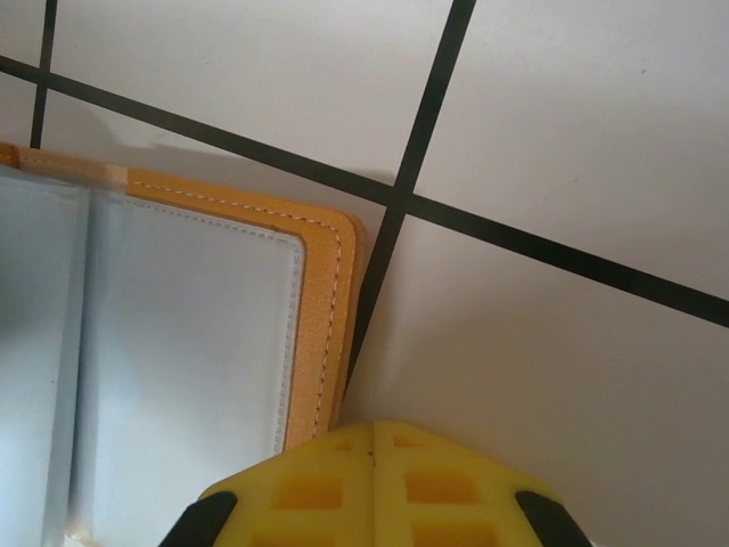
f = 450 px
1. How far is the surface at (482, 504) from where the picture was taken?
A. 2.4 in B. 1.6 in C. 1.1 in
A
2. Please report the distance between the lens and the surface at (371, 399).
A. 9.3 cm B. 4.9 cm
A
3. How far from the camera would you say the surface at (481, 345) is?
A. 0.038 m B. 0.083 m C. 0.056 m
B
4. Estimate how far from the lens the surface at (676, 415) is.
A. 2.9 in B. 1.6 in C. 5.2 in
A
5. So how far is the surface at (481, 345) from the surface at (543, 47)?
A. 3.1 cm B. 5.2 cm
B
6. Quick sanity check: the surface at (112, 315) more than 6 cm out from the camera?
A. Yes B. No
A
